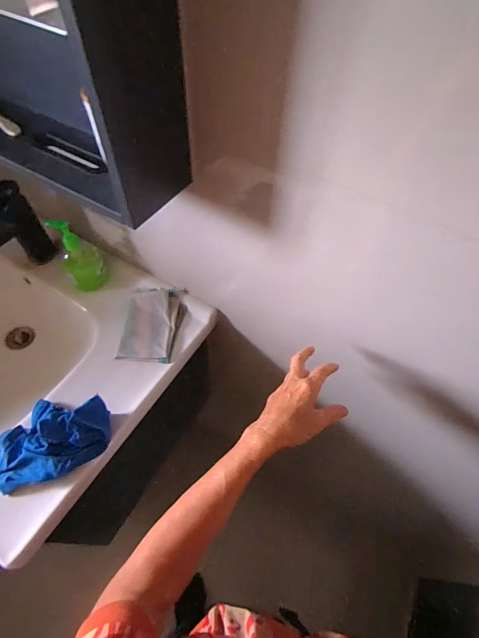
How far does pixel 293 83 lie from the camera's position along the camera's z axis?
1.006ft

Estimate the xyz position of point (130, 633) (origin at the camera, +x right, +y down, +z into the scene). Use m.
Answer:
(-0.083, 0.240, 0.265)

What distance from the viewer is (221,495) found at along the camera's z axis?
1.142 ft

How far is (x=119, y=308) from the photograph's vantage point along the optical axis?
676 millimetres

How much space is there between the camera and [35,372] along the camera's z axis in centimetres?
82.3

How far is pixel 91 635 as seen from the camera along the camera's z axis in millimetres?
263

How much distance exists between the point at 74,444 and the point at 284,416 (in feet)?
1.057

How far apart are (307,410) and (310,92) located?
12.57 inches

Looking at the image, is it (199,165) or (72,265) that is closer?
(199,165)

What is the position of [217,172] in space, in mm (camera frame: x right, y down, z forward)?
(-28, -193, 452)

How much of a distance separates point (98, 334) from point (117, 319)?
0.150 ft

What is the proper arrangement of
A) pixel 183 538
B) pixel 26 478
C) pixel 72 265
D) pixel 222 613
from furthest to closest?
pixel 72 265
pixel 26 478
pixel 222 613
pixel 183 538

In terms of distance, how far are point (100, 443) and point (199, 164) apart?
424 millimetres

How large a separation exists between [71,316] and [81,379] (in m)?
0.283

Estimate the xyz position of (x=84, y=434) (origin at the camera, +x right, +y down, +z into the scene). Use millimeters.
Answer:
(-228, 170, 513)

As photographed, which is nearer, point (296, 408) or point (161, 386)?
point (296, 408)

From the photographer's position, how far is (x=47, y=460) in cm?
49.6

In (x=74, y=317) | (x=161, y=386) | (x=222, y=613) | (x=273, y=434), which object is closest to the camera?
(x=273, y=434)

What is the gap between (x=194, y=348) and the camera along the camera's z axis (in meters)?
0.655

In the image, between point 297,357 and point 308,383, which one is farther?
point 297,357

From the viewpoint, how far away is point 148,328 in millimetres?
650

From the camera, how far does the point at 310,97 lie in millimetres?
309

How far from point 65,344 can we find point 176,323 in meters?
0.353
